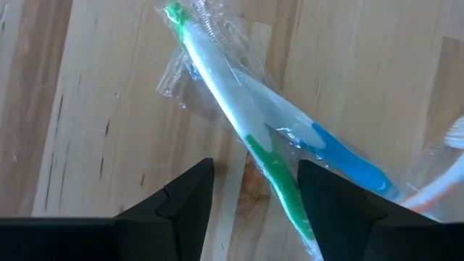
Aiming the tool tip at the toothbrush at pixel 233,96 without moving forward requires 1.0 cm to the left and 3.5 cm up.
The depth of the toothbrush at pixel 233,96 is 10.0 cm.
